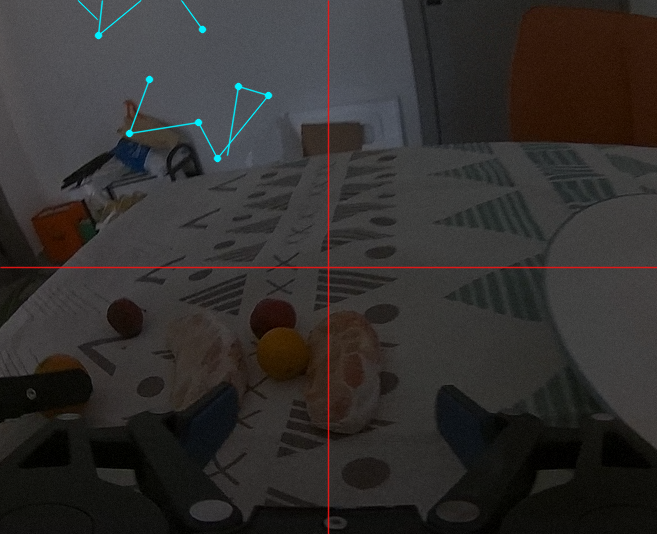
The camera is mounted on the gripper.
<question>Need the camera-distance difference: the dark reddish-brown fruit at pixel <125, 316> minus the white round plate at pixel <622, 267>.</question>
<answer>0.064 m</answer>
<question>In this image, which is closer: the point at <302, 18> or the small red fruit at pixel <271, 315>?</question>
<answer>the small red fruit at pixel <271, 315></answer>
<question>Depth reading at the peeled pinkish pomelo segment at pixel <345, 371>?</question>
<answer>0.175 m</answer>
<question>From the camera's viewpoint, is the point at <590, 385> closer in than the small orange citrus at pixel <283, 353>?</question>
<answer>yep</answer>
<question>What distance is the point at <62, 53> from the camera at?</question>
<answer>1.615 m</answer>
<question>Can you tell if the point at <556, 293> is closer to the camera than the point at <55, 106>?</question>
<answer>yep</answer>
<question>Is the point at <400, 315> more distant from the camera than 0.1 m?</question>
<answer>yep</answer>
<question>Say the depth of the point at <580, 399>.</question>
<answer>0.148 m</answer>
